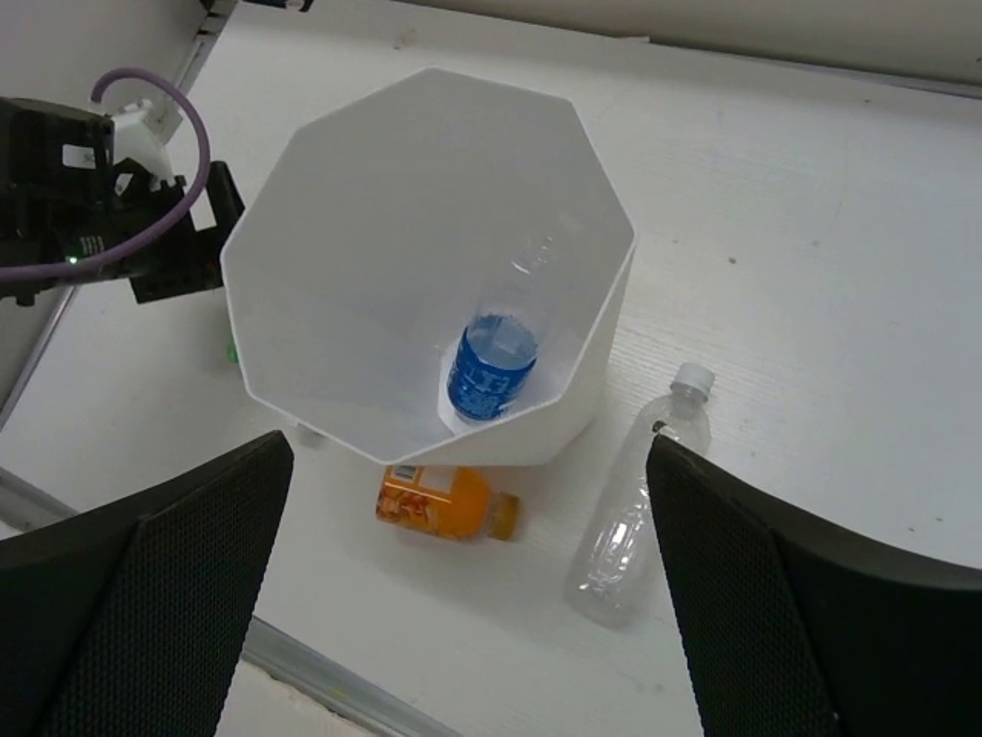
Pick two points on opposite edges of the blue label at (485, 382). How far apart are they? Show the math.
Actual size ≈ 6.0 cm
Edge pixels: (452, 368), (515, 395)
Apparent size = √((515 - 452)² + (395 - 368)²) = 69 px
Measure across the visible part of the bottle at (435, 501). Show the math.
Actual size ≈ 11.8 cm
Edge pixels: (380, 497), (519, 509)
Apparent size = √((519 - 380)² + (509 - 497)²) = 140 px
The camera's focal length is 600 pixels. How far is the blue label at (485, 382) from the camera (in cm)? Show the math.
Distance = focal length · actual size / apparent size = 600 · 6.0 / 69 = 52.2 cm
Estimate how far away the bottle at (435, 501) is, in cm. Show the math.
Distance = focal length · actual size / apparent size = 600 · 11.8 / 140 = 50.6 cm
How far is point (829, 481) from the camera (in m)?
0.490
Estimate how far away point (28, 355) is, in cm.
75.9
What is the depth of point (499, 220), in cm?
41.8
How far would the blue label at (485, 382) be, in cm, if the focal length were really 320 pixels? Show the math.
Distance = focal length · actual size / apparent size = 320 · 6.0 / 69 = 27.8 cm
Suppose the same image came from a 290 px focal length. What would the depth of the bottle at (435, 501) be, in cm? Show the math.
Distance = focal length · actual size / apparent size = 290 · 11.8 / 140 = 24.4 cm
